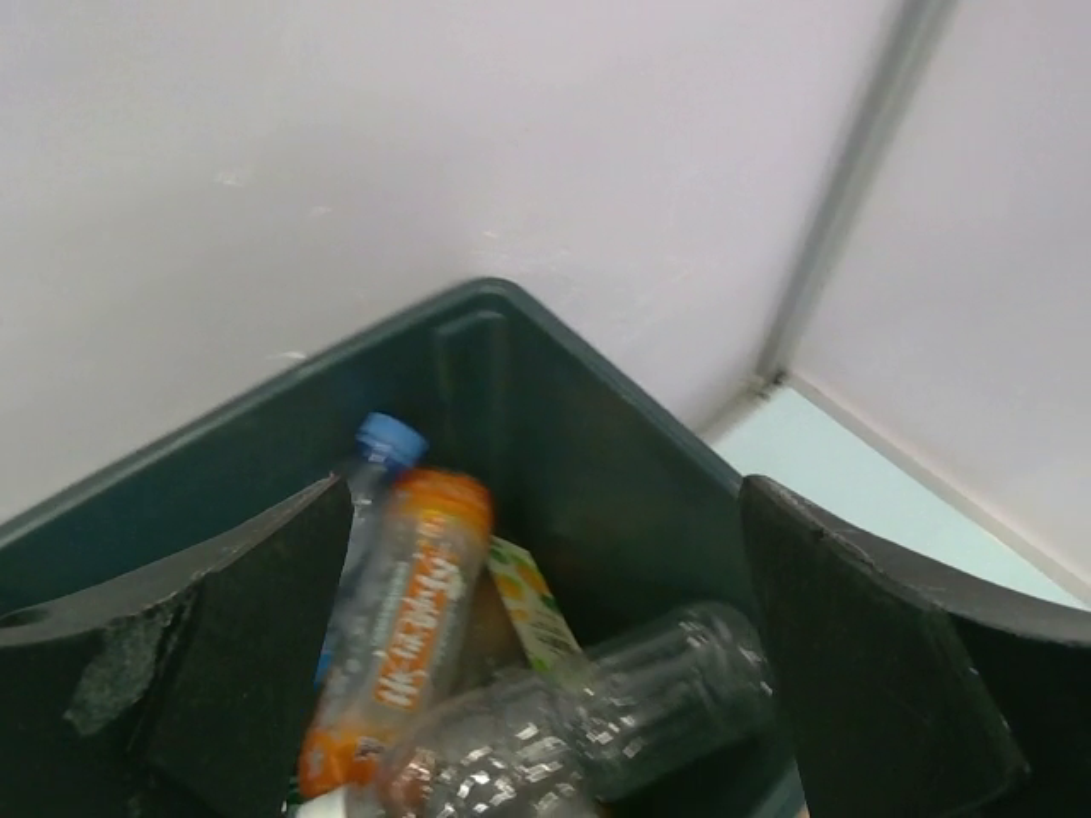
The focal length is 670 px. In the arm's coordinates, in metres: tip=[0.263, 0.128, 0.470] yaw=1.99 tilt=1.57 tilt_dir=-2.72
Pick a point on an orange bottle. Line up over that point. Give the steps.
Orange bottle: at (392, 668)
Spot straight below the gripper: (536, 715)
Offset right in the image ≈ -0.069 m
Offset up in the image ≈ 0.026 m
Image right, in the arm's axes = (cos(yaw), sin(yaw)) = (cos(1.99), sin(1.99)) = (-0.407, 0.913)
Image up, in the arm's axes = (-sin(yaw), cos(yaw)) = (-0.913, -0.407)
Move = offset right × image right + offset up × image up = -0.069 × (-0.407, 0.913) + 0.026 × (-0.913, -0.407) = (0.004, -0.074) m
Target = tip + move = (0.263, 0.128) + (0.004, -0.074) = (0.267, 0.054) m
Distance to move = √(0.004² + (-0.074)²) = 0.074 m
Lined up already (within 0.02 m)? 0.074 ≥ 0.02, so no
